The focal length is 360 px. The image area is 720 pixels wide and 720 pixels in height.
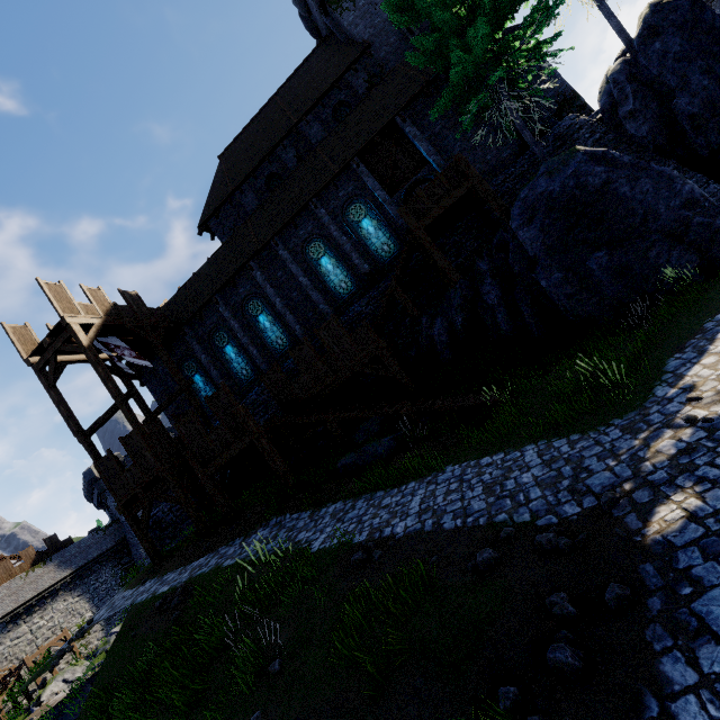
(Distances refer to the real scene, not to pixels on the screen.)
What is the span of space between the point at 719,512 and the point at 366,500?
790 cm

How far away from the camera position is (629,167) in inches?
455

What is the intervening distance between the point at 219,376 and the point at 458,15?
798 inches

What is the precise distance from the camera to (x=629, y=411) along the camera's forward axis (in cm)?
723

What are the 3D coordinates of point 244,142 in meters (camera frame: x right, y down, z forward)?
(-8.39, -15.84, 26.19)

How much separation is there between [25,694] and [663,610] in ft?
69.2

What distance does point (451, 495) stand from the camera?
793cm

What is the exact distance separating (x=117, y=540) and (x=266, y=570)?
4525 cm

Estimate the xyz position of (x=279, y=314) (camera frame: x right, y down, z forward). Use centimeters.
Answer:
(-466, -264, 2084)

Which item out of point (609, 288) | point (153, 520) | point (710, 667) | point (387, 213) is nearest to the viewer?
point (710, 667)

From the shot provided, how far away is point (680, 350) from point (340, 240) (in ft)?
49.5

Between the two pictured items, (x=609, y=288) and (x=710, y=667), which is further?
(x=609, y=288)

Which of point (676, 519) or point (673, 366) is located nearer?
point (676, 519)

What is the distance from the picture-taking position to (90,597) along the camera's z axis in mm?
38500

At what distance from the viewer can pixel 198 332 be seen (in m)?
22.4

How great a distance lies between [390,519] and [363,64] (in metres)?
25.2

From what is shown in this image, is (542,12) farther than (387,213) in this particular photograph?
No

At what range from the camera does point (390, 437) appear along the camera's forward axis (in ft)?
43.3

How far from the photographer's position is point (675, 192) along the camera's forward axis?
1129 centimetres

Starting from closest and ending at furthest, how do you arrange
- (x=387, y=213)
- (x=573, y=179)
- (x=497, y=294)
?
(x=573, y=179), (x=497, y=294), (x=387, y=213)

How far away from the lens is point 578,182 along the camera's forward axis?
39.1ft

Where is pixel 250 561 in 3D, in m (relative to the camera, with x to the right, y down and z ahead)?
(-3.15, 5.80, 10.34)

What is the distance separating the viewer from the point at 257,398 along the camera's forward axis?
68.4 ft
